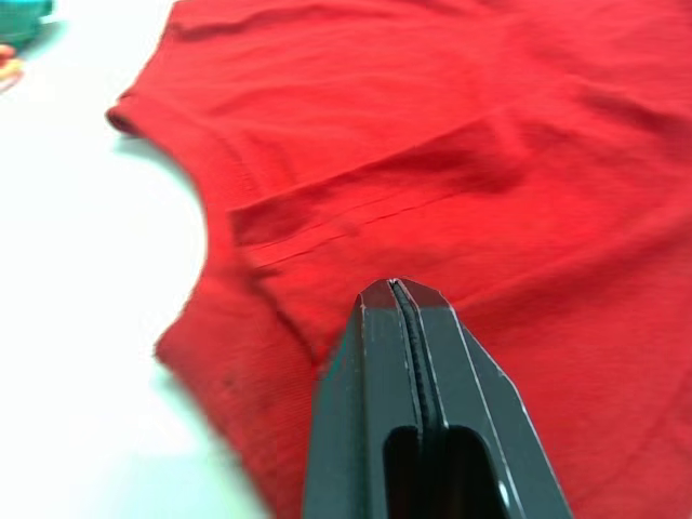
Is pixel (367, 382) nearer to the point the photo was taken from than pixel (568, 395)?
Yes.
Pixel (636, 319) is how far from the camera? In cm, please. Number only.
9.7
Find the distance between pixel (190, 282) and the camera. In cm, please. Number only.
11.9
